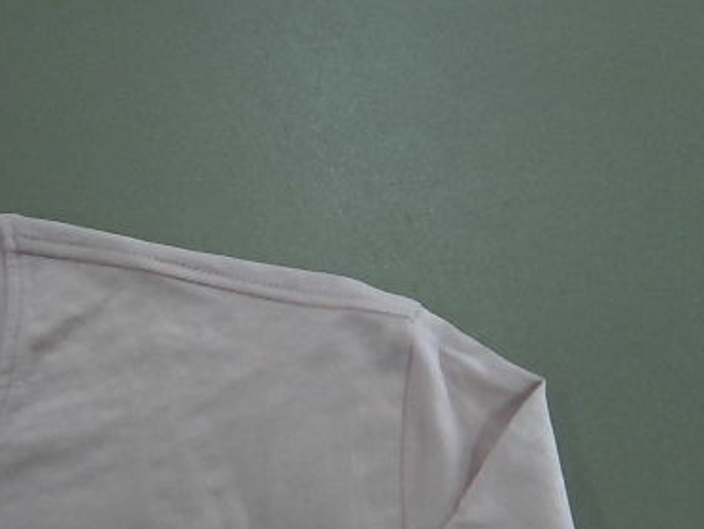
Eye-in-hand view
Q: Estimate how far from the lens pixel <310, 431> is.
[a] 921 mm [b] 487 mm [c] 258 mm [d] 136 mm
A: [c]
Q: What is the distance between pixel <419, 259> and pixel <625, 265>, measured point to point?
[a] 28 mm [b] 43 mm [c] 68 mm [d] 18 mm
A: [c]
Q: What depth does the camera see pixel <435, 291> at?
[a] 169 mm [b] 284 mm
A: [b]
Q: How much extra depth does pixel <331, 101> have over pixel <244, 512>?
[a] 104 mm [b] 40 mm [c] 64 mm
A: [c]
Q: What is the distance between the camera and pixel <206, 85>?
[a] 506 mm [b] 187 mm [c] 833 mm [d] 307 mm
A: [d]
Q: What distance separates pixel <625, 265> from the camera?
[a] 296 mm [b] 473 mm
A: [a]
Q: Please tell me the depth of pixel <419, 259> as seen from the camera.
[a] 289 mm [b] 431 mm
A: [a]
